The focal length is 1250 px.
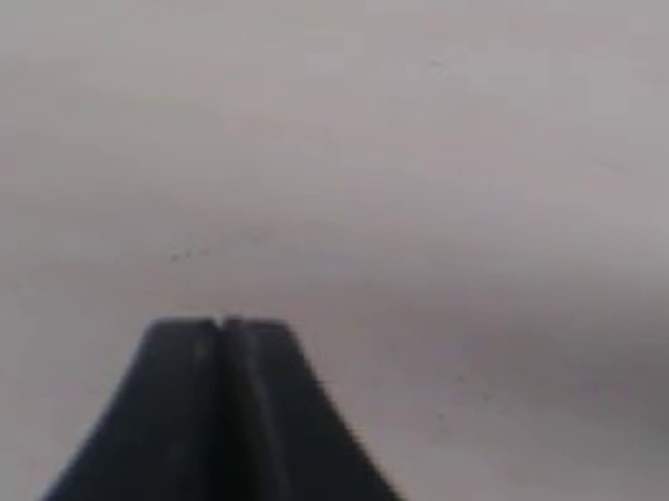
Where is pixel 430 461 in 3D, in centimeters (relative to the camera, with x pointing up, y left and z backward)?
(-5.4, -2.4, -34.5)

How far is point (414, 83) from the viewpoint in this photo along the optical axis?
1.548 feet

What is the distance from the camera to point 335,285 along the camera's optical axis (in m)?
0.385

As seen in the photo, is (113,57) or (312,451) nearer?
(312,451)

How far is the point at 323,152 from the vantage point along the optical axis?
43.1 centimetres

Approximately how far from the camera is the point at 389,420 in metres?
0.352

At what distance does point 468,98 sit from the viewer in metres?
0.471

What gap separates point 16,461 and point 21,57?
6.85 inches

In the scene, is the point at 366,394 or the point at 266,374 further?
the point at 366,394

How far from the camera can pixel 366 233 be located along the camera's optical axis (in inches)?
15.95

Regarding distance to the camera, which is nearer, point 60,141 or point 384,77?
point 60,141

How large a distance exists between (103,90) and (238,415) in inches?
13.75

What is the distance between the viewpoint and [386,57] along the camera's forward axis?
482mm

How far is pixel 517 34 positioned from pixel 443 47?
0.037m

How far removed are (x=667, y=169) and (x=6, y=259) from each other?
23.5 cm

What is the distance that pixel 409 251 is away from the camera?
1.322 ft

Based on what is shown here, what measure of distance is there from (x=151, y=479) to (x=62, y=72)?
1.207 feet

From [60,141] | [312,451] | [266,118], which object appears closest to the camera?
[312,451]

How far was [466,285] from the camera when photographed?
39.6 centimetres

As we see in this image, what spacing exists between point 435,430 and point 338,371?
3.1 centimetres

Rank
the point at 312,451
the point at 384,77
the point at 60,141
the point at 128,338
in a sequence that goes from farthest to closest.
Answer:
the point at 384,77, the point at 60,141, the point at 128,338, the point at 312,451

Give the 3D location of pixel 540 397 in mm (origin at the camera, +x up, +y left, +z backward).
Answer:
(-40, -57, -369)

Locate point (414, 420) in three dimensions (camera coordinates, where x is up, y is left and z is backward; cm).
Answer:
(-4.5, -2.1, -35.4)
